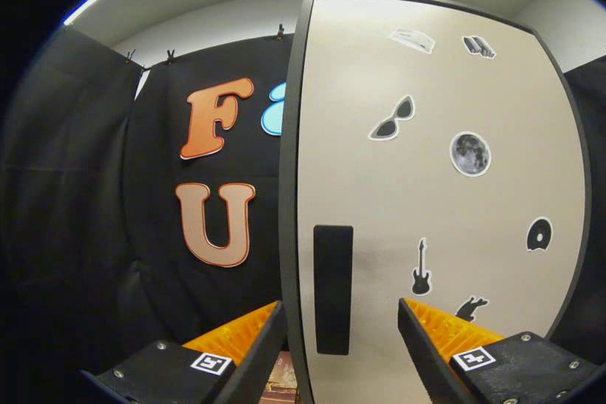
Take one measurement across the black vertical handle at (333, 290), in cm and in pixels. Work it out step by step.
True size ≈ 3.7 cm
Edges: (314, 290), (351, 290)
Size in pixels = 351 - 314 = 37 px
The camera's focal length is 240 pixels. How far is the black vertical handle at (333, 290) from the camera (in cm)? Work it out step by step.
Distance from the camera = focal length · true size / size in pixels = 240 · 3.7 / 37 = 24.0 cm
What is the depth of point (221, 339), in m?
0.083
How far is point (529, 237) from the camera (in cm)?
21.9
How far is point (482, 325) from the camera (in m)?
0.217
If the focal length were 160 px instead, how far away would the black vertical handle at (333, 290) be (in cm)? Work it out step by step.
Distance from the camera = focal length · true size / size in pixels = 160 · 3.7 / 37 = 16.0 cm
